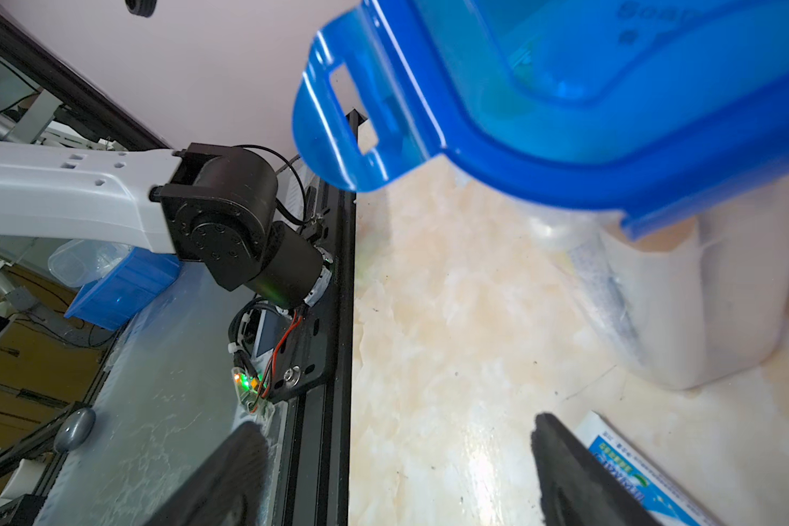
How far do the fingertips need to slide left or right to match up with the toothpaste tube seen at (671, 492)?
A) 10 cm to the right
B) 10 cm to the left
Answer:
A) 10 cm to the right
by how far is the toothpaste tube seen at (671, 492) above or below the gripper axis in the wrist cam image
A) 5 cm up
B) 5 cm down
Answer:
B) 5 cm down
